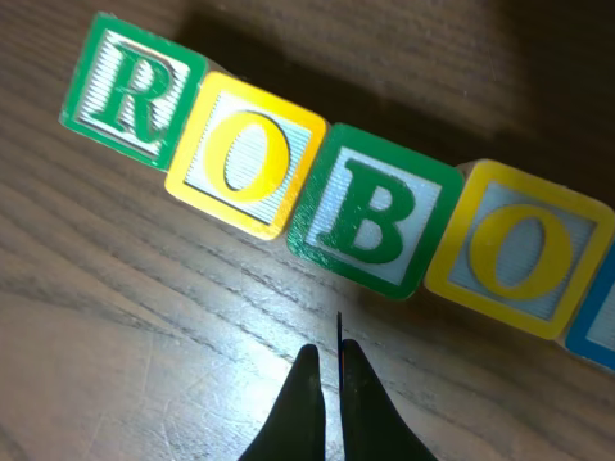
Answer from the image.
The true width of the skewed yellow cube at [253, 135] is 2.9 centimetres.
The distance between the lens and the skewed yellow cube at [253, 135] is 9.2 centimetres.
